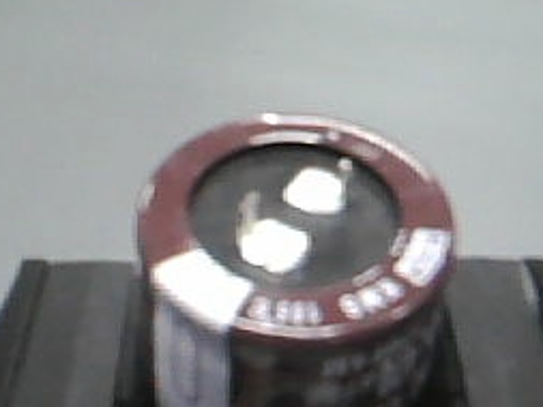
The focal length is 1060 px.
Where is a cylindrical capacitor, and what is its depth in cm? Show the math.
Pixel: (295, 234)
Edges: (153, 351), (430, 351)
Apparent size = 430 − 153 = 277 px
Actual size ≈ 2.9 cm
Distance from the camera = focal length × actual size ÷ apparent size = 1060 × 2.9 ÷ 277 = 11.1 cm
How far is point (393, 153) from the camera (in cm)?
12.3
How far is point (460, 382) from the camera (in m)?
0.11
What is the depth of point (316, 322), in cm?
10.3
